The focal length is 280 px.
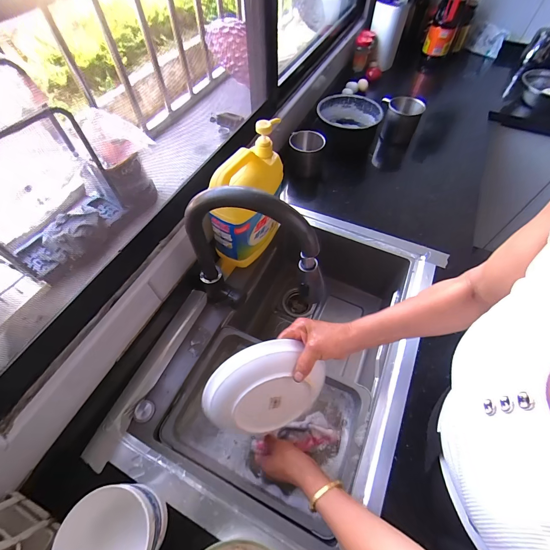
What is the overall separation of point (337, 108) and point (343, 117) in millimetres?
41

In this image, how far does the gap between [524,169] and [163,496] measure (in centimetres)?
162.4

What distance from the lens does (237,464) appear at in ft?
1.759

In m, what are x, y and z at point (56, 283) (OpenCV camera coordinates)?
(-0.389, 0.015, 0.504)

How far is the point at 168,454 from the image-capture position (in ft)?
1.645

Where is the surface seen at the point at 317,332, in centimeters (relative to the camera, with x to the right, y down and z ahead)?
(6.1, 8.3, 40.9)

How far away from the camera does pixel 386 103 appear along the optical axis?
0.963 metres

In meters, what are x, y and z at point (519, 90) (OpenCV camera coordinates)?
(1.151, -0.868, 1.334)

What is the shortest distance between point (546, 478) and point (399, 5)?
1.540m

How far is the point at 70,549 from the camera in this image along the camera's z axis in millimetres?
359

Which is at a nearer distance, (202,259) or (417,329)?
(417,329)

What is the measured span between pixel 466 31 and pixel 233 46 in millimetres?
1239

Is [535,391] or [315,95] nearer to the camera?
[535,391]

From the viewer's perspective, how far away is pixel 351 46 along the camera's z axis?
116.2 cm

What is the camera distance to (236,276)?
27.77 inches

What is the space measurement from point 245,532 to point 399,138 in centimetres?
113.5

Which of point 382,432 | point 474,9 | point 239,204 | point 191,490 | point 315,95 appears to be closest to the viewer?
point 239,204

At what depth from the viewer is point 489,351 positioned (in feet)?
0.879

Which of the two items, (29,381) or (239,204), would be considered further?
(29,381)

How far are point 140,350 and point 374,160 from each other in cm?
99.7

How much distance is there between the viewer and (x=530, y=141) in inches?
45.08

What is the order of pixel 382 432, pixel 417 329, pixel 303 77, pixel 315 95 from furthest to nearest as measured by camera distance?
pixel 315 95 → pixel 303 77 → pixel 382 432 → pixel 417 329

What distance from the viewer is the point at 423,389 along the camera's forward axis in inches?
22.04
